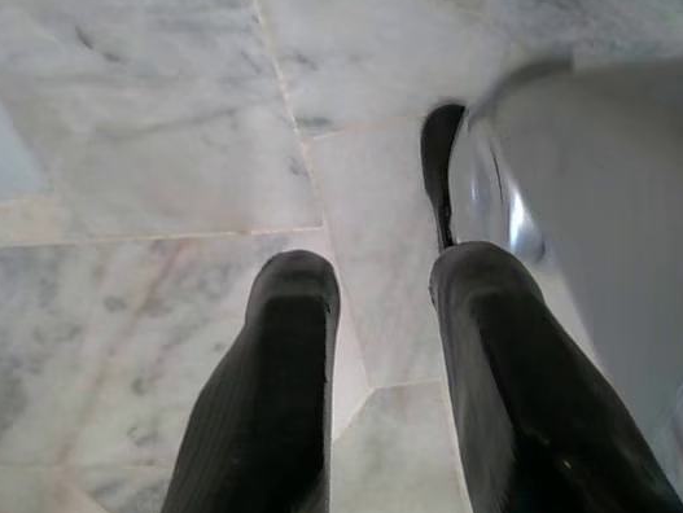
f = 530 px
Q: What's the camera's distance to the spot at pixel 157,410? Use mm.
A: Depth: 719 mm.
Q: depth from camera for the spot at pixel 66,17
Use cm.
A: Looks like 60.9 cm.
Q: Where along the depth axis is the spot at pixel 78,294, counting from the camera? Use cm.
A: It's roughly 69.3 cm from the lens.
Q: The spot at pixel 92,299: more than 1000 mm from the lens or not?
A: No.
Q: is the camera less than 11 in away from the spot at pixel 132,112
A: No.
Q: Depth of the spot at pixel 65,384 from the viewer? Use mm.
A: Depth: 727 mm.
